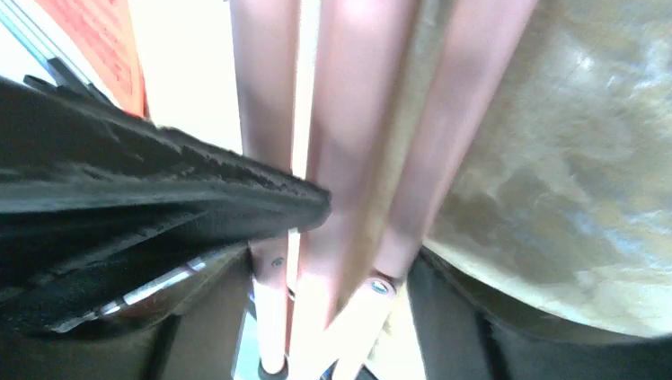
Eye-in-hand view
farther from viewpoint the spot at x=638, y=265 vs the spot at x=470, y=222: spot at x=470, y=222
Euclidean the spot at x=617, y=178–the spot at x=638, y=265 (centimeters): 2.6
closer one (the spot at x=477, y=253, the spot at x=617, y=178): spot at x=617, y=178
